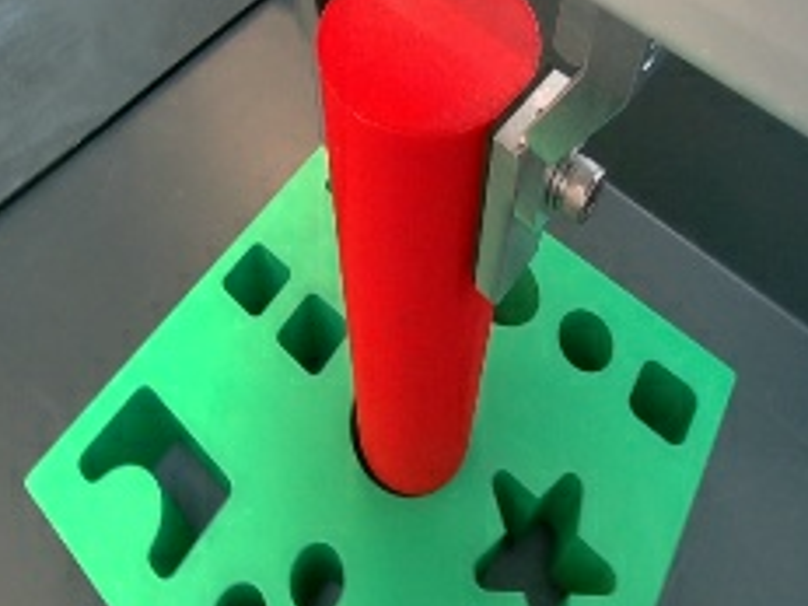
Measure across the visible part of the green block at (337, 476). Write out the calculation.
Actual size ≈ 24.5 cm
Edge pixels: (103, 390), (657, 595)
Apparent size = sqrt((657 - 103)^2 + (595 - 390)^2) = 591 px
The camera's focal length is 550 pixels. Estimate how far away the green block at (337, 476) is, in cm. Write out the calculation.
Depth = focal length * actual size / apparent size = 550 * 24.5 / 591 = 22.8 cm
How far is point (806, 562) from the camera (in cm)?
26.5
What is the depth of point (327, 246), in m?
0.283
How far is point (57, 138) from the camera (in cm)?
36.7
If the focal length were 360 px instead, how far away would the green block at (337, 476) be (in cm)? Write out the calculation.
Depth = focal length * actual size / apparent size = 360 * 24.5 / 591 = 14.9 cm
